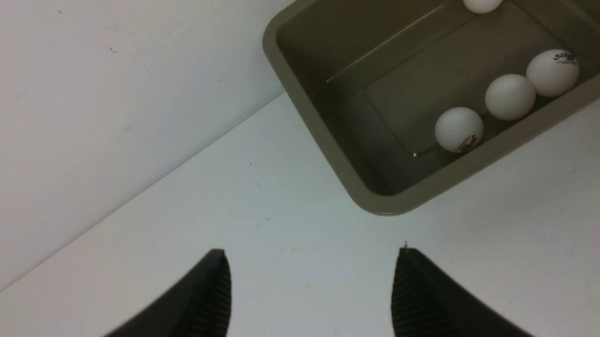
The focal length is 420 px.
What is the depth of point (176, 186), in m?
0.476
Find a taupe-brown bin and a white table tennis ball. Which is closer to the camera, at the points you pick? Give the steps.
Taupe-brown bin: pixel (382, 62), depth ~ 44.3 cm
White table tennis ball: pixel (459, 125), depth ~ 35.3 cm
Depths: 35.3 < 44.3
Closer: white table tennis ball
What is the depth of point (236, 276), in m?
0.412
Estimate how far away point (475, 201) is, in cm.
36.5
